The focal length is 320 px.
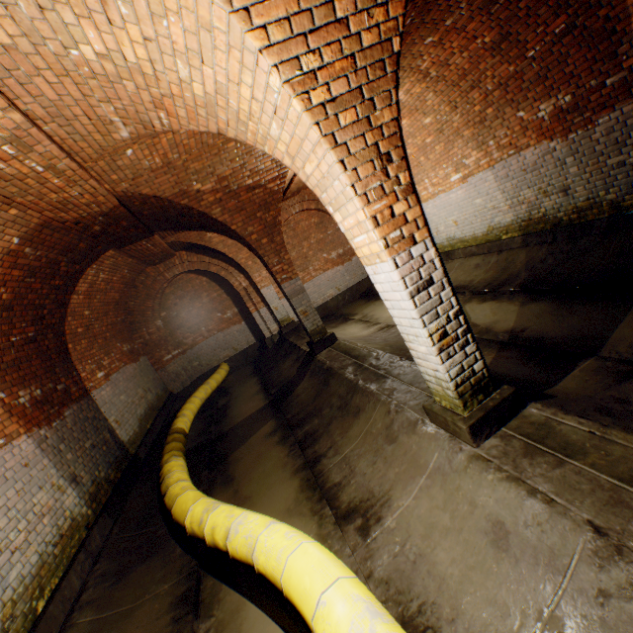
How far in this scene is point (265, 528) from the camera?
2801mm

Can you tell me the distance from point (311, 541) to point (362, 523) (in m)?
0.76

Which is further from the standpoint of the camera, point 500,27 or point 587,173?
point 587,173

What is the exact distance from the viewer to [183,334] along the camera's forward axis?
11.9 m

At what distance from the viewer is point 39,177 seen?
3438mm

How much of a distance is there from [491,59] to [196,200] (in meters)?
5.62

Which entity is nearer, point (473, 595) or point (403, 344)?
point (473, 595)

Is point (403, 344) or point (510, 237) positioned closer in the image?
point (403, 344)

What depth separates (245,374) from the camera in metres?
11.2

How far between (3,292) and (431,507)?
20.1 feet

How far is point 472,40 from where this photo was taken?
5.11 meters

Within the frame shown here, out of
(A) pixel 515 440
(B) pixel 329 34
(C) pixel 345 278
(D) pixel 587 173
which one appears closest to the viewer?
(B) pixel 329 34

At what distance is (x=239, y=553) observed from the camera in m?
2.84

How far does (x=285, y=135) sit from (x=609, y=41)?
5172 mm

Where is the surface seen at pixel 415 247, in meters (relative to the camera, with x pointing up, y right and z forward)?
(0.56, 0.81, 2.58)

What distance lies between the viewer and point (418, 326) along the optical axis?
269cm

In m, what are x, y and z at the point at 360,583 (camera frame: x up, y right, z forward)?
(-1.75, 0.29, 2.08)

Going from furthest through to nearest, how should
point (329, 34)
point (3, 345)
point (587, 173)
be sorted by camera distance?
point (587, 173) > point (3, 345) > point (329, 34)

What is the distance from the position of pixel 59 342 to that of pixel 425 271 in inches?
274

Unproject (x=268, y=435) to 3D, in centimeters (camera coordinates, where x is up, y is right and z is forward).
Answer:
(-228, -92, 606)

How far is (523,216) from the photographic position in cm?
681

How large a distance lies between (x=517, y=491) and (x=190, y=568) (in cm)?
367

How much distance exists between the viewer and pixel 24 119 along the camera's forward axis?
104 inches
